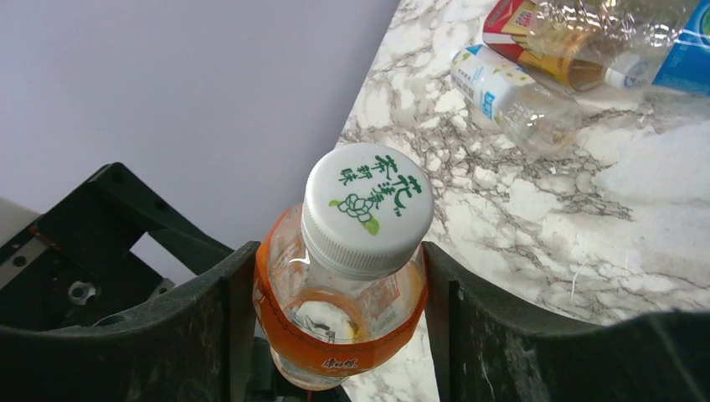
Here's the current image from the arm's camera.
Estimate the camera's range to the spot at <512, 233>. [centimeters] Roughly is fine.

40 cm.

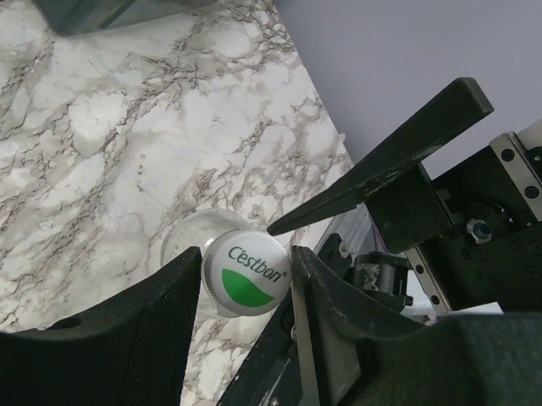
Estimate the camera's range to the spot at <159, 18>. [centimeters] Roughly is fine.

44 cm.

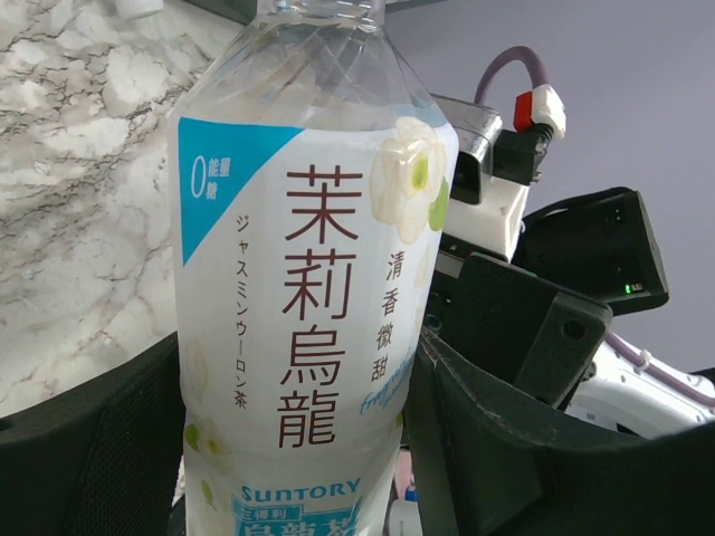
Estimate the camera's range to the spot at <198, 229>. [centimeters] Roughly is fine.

9 cm.

